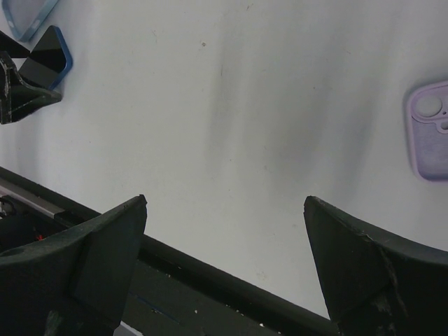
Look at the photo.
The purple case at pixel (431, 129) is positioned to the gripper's right.
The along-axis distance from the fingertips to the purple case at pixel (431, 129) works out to 0.074 m.
